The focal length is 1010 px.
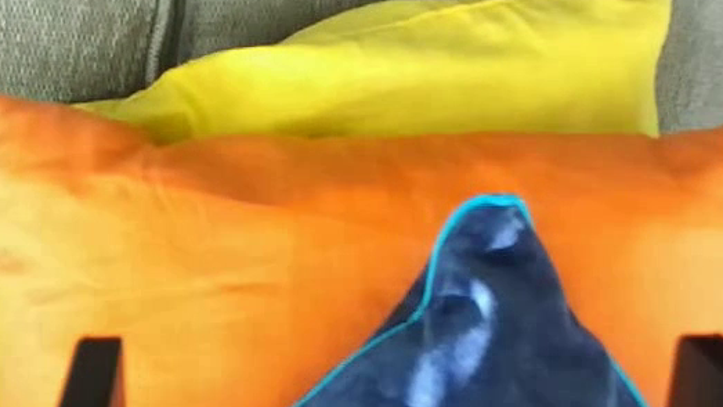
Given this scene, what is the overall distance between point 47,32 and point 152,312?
195 millimetres

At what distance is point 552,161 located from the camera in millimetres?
437

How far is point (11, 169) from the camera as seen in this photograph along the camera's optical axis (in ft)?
1.513

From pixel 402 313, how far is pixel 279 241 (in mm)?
77

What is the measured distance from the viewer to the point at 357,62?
1.634 feet

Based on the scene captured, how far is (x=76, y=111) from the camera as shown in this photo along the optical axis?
1.580 ft

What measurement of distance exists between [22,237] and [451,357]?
0.224 meters

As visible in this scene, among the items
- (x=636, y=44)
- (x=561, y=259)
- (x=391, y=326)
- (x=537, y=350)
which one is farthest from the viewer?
(x=636, y=44)

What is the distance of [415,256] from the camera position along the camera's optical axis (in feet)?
1.395

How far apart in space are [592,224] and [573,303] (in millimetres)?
33

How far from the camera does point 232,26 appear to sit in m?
0.594

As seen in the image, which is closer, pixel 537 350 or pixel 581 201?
pixel 537 350

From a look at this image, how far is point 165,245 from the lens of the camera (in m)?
0.436

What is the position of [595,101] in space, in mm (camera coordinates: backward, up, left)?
(-515, 49, -111)

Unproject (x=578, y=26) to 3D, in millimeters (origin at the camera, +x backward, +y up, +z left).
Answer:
(-514, 85, -102)

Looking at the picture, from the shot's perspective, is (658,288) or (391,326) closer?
(391,326)

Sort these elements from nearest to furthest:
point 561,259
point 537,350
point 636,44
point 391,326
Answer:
point 537,350, point 391,326, point 561,259, point 636,44

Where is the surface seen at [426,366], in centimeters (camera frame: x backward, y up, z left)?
(-33.9, -5.4, -2.1)

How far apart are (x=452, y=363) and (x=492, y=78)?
20.7 cm

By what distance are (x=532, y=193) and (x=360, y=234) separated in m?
0.072

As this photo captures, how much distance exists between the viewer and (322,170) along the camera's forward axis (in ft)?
1.458

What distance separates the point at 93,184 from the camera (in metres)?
0.447
